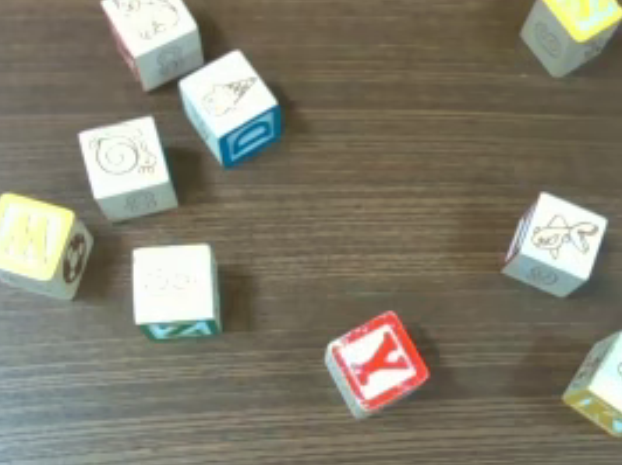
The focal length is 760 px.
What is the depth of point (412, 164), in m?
0.345
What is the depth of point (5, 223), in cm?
29.0
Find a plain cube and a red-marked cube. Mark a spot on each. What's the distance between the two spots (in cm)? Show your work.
Plain cube: at (232, 108), depth ≈ 30.9 cm
Red-marked cube: at (372, 358), depth ≈ 29.1 cm
Difference in the image plane ≈ 11.6 cm
Depth difference = 30.9 − 29.1 = 1.8 cm
Straight-line distance = √(difference in the image plane² + depth difference²) = √(11.6² + 1.8²) = 11.7 cm
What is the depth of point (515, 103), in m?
0.356
